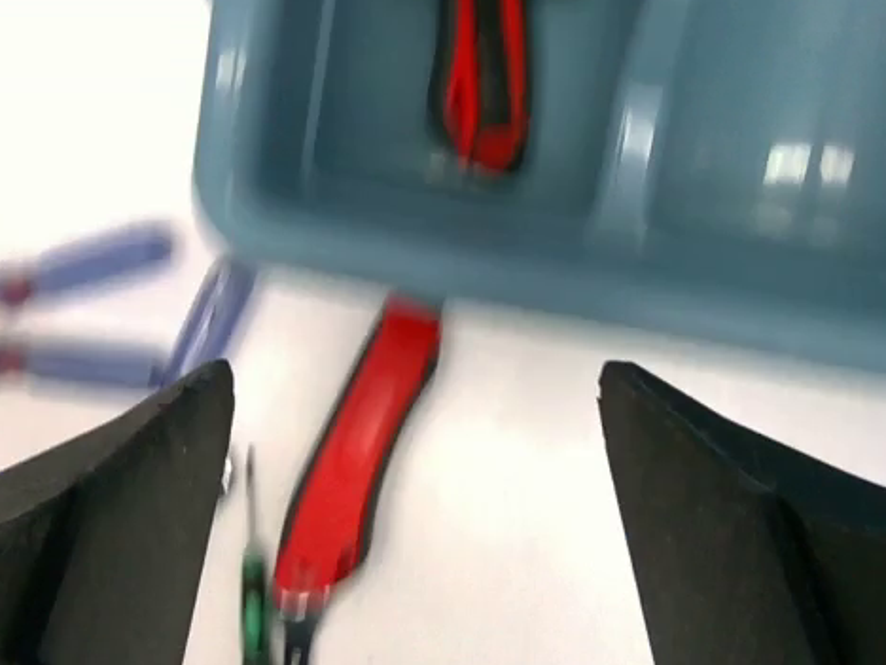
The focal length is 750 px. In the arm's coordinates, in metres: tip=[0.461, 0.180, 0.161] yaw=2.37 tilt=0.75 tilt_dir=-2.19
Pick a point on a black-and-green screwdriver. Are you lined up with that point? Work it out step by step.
Black-and-green screwdriver: pixel (254, 576)
Spot straight below the gripper: (451, 312)
Error right in the picture ≈ -0.100 m
Error up in the picture ≈ -0.141 m
Picture right, in the arm's axes = (cos(yaw), sin(yaw)) = (cos(2.37), sin(2.37)) = (-0.717, 0.697)
Picture up, in the arm's axes = (-sin(yaw), cos(yaw)) = (-0.697, -0.717)
Move = error right × picture right + error up × picture up = -0.100 × (-0.717, 0.697) + (-0.141) × (-0.697, -0.717) = (0.170, 0.031) m
Goal = tip + move = (0.461, 0.180) + (0.170, 0.031) = (0.631, 0.211) m
Length of the move = √(0.170² + 0.031²) = 0.173 m
Lined up (within 0.02 m)? 0.173 ≥ 0.02, so no
